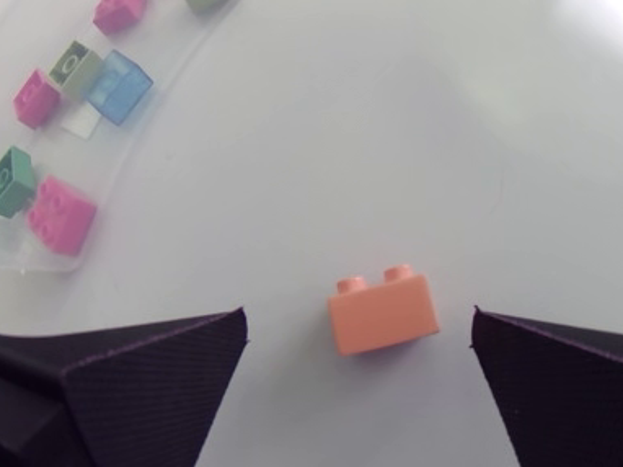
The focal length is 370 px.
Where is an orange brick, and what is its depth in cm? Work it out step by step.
Position in the image: (385, 312)
Edges: (331, 321), (431, 296)
Apparent size = sqrt((431 - 331)^2 + (321 - 296)^2) = 103 px
Actual size ≈ 3.1 cm
Depth = focal length * actual size / apparent size = 370 * 3.1 / 103 = 11.1 cm
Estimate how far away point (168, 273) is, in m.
0.151
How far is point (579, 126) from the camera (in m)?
0.152
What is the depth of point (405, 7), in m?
0.176
